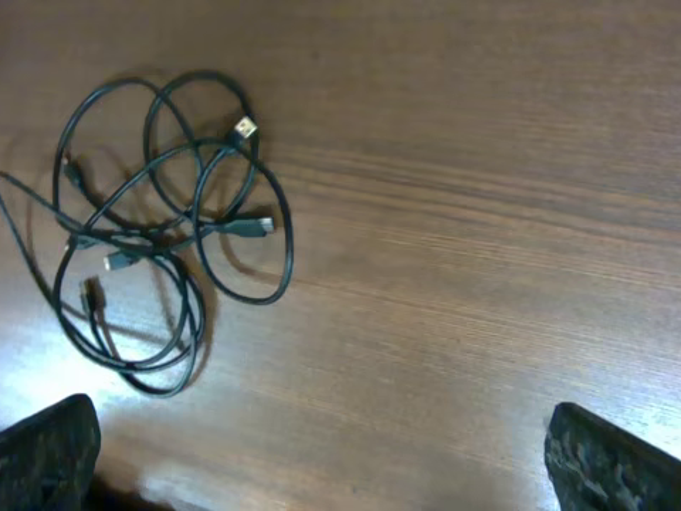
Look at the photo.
From the lens, the surface at (348, 122) is about 0.354 metres away.
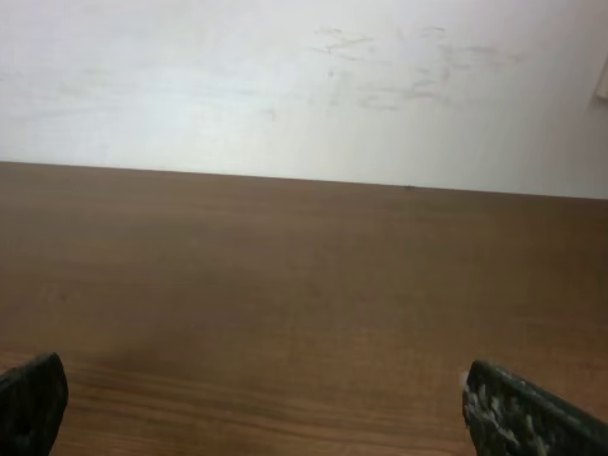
From the lens, the surface at (110, 188) is about 0.571 metres away.
